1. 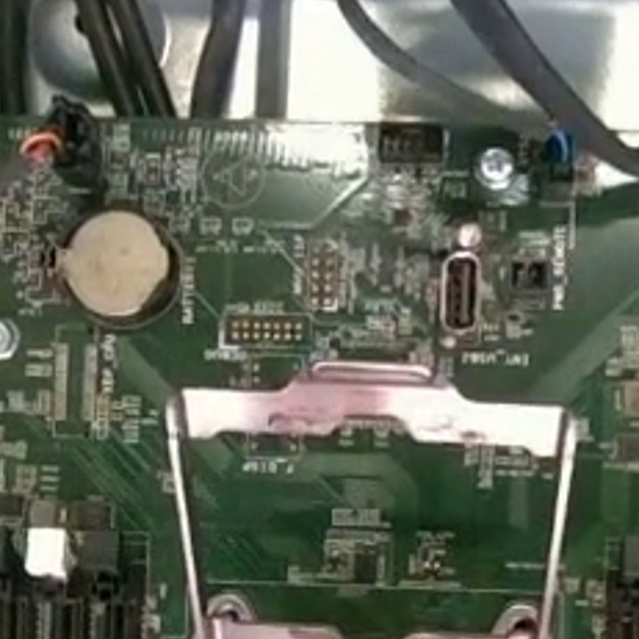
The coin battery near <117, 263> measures 0.9 inches across.
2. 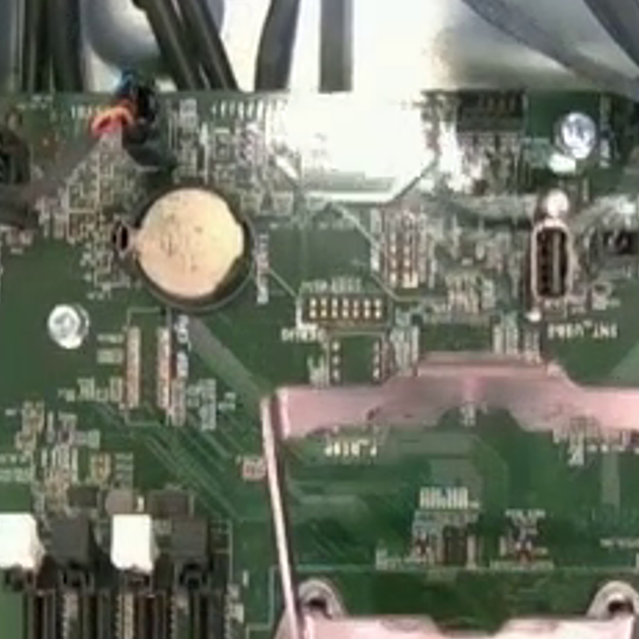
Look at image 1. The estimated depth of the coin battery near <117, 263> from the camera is 8.1 inches.
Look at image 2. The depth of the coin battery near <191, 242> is 7.8 inches.
